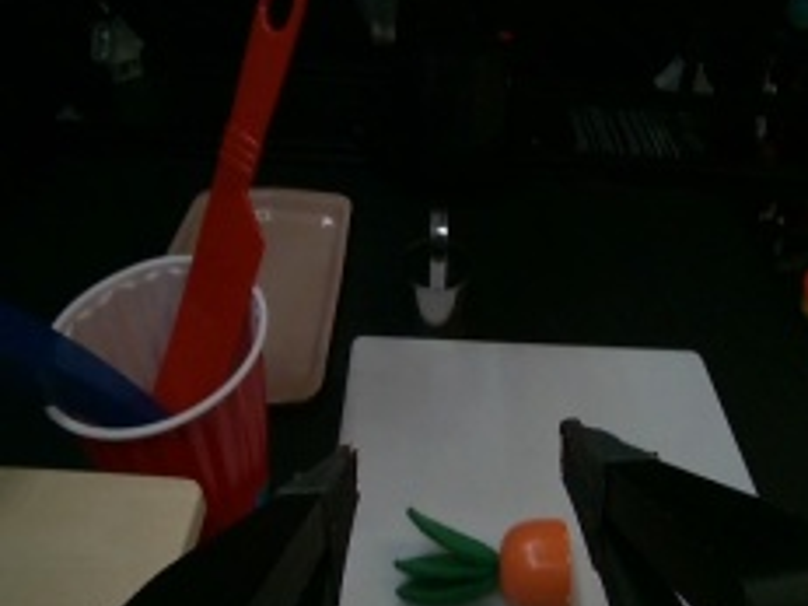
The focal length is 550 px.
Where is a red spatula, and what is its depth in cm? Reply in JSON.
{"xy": [211, 313], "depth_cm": 27.9}
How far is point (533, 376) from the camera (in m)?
0.412
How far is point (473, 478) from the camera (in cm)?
35.4
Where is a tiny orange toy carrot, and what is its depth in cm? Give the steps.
Position in the image: (533, 565)
Opposite edges: (407, 559), (571, 570)
Apparent size = √((571 - 407)² + (570 - 559)²) = 164 px
Actual size ≈ 8.8 cm
Depth = focal length × actual size / apparent size = 550 × 8.8 / 164 = 29.5 cm
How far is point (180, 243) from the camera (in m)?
0.491
